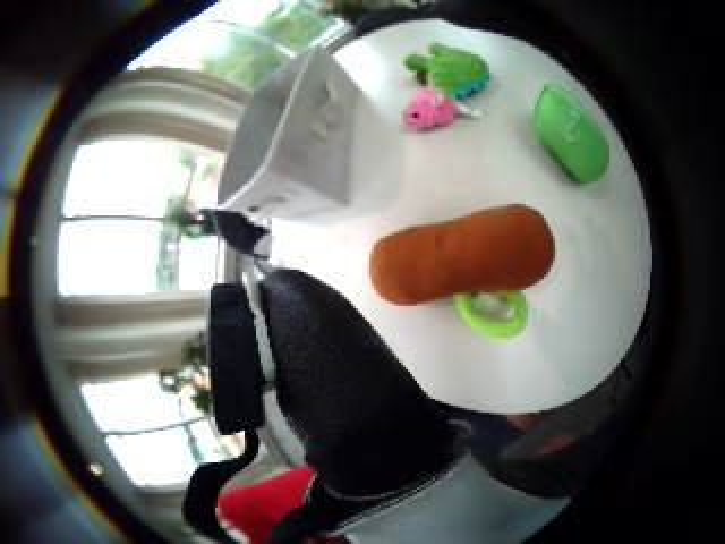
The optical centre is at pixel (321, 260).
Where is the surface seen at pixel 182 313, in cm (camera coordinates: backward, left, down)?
(-176.1, 174.7, 66.6)

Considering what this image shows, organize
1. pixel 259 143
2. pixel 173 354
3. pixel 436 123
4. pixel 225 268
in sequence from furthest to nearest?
pixel 225 268, pixel 173 354, pixel 259 143, pixel 436 123

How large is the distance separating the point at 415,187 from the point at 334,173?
12.3 cm

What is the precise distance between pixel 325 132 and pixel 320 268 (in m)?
0.230

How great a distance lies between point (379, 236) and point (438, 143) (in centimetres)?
16.3

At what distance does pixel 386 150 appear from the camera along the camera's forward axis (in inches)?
9.46

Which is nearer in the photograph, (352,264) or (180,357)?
(352,264)

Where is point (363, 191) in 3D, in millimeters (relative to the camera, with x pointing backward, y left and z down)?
(-265, -66, -111)

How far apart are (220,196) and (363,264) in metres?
0.304

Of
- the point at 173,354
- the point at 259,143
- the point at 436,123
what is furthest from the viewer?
the point at 173,354

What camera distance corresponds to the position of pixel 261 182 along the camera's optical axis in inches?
7.68

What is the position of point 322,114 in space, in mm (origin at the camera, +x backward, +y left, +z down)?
(-225, -1, -231)

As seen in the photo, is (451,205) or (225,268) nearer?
(451,205)

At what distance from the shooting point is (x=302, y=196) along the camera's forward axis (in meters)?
0.238

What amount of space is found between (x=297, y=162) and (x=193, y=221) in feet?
7.973

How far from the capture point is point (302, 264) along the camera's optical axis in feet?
1.155

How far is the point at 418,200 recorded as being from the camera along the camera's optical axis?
0.687ft

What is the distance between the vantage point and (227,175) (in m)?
0.318

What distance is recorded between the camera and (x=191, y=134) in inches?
54.63

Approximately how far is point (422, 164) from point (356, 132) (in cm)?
15.0

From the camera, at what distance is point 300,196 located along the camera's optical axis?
0.782 feet

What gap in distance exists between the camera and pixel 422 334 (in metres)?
0.196
